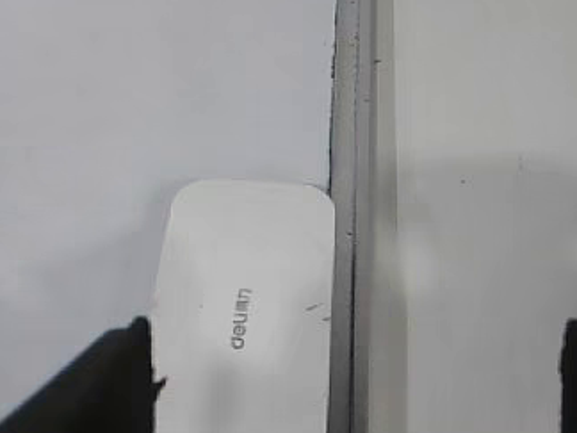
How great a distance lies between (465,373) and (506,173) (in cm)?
10.0

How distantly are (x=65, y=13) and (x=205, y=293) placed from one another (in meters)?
0.193

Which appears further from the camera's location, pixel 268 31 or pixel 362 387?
pixel 268 31

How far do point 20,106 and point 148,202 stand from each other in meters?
0.079

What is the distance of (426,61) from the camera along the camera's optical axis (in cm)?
42.4

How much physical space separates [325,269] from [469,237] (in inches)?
3.20

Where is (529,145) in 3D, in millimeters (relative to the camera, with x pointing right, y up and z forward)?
(112, 33, 396)

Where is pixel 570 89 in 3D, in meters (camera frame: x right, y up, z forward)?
(0.137, 0.062, 0.415)

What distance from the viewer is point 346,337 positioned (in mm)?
337

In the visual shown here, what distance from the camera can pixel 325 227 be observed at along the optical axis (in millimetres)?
334

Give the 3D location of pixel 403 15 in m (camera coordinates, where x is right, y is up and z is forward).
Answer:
(0.059, 0.103, 0.441)

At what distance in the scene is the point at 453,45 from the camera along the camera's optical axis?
1.411 feet

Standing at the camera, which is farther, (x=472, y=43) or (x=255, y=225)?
(x=472, y=43)

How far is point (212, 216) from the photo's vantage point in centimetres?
33.8

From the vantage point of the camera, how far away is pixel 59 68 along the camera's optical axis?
1.364ft

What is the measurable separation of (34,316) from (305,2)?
203mm

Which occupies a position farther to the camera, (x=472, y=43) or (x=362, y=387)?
(x=472, y=43)

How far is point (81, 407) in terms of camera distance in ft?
0.314

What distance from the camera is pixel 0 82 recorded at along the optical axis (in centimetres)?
41.0

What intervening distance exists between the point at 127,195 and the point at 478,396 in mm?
167

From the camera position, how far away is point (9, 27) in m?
0.429
